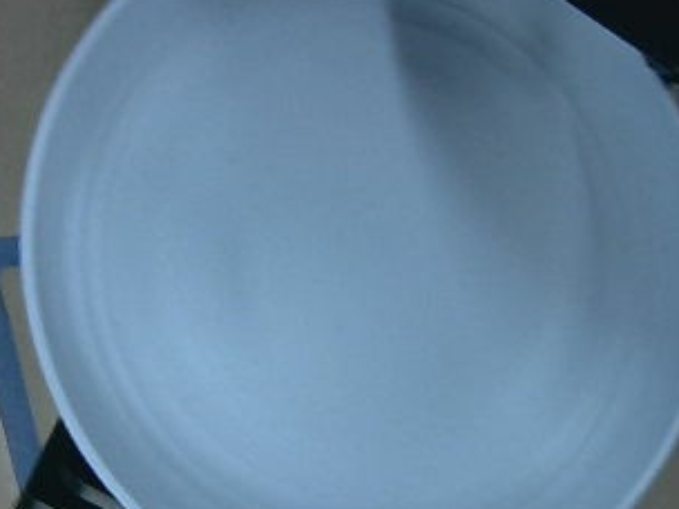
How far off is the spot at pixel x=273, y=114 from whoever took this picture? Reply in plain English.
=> That's 31.1 centimetres.
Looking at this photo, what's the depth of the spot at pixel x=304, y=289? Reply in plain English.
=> Depth: 32.1 centimetres.
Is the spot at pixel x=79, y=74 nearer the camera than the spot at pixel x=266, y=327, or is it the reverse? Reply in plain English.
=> the spot at pixel x=79, y=74
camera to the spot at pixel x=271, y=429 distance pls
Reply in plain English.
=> Estimated at 32.3 centimetres.
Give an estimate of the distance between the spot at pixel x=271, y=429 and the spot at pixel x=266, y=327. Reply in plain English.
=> The distance is about 3.2 centimetres.
